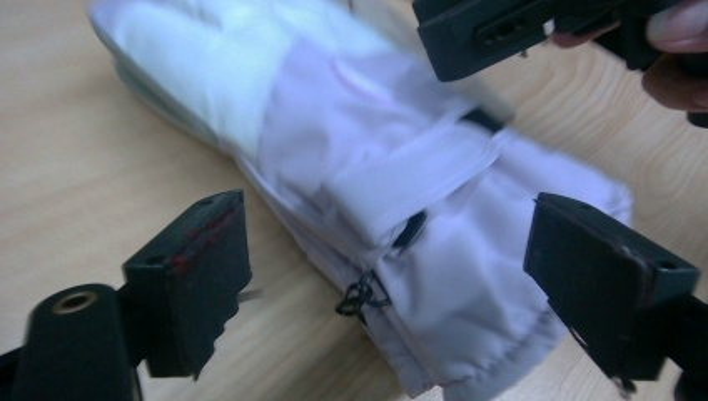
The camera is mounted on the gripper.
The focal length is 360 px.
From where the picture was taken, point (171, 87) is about 0.150m away.
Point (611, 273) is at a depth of 0.070m.
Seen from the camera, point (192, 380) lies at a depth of 0.137m.
